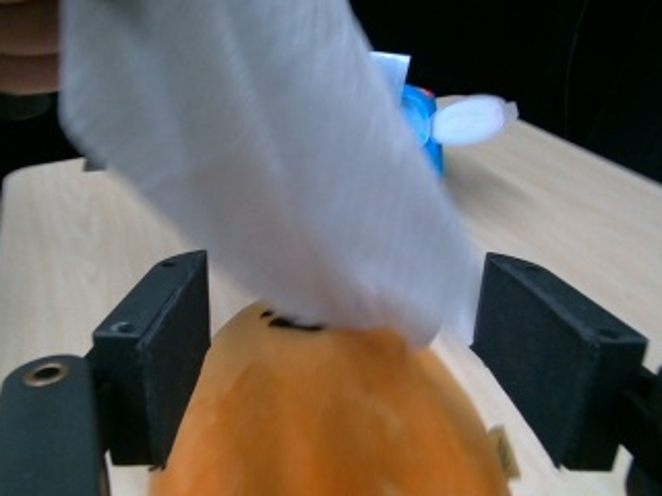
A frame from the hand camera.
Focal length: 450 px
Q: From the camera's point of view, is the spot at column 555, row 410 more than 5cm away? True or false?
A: true
